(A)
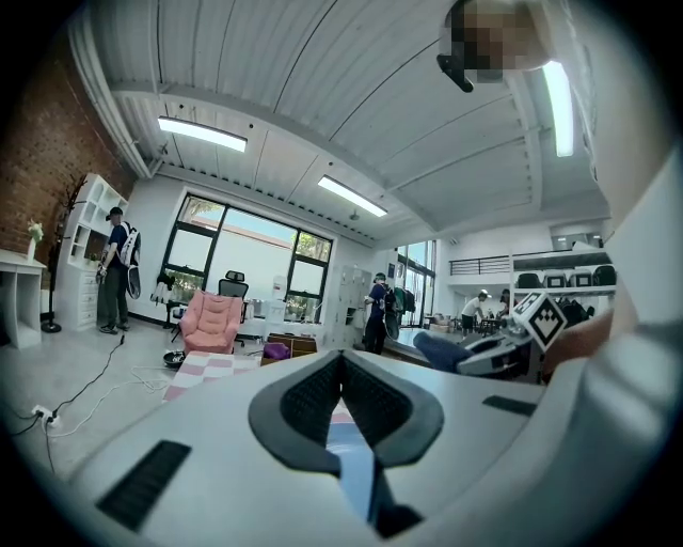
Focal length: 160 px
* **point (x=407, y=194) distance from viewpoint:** 8.1 ft
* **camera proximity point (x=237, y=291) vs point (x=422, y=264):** point (x=237, y=291)
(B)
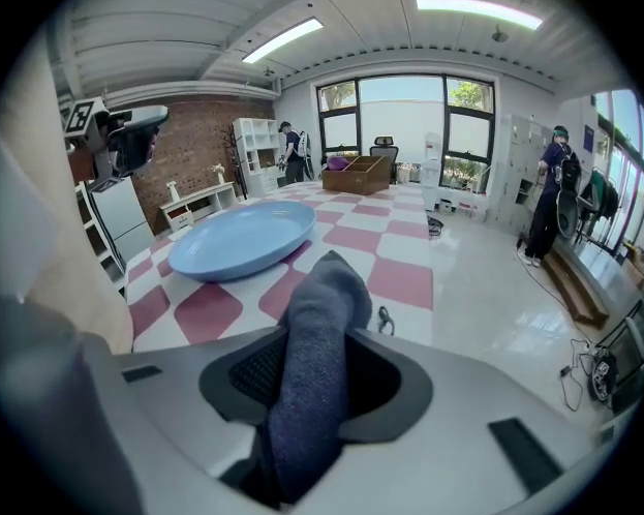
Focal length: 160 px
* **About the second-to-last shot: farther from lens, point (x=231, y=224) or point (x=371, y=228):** point (x=371, y=228)
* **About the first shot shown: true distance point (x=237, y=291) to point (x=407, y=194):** 11.1 ft
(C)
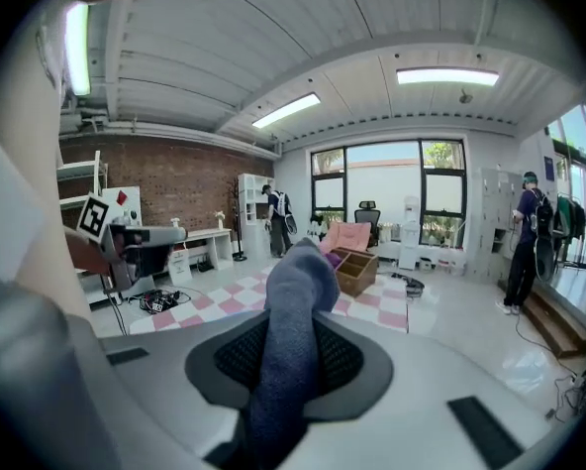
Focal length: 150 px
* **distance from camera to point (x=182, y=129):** 6.3 ft
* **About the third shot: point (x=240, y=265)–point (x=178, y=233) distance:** 9.7 ft
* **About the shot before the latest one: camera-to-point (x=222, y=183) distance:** 7.5 ft
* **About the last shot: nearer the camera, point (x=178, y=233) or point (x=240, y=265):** point (x=178, y=233)
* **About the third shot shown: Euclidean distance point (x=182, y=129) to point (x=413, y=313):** 14.0 ft
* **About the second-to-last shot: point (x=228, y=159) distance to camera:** 8.4 ft
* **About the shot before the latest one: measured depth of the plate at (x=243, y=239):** 0.9 ft
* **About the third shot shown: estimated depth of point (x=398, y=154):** 8.7 ft
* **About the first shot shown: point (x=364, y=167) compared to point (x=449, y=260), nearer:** point (x=364, y=167)
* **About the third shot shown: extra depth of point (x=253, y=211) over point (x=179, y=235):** 11.1 ft
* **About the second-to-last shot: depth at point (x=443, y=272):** 4.2 ft
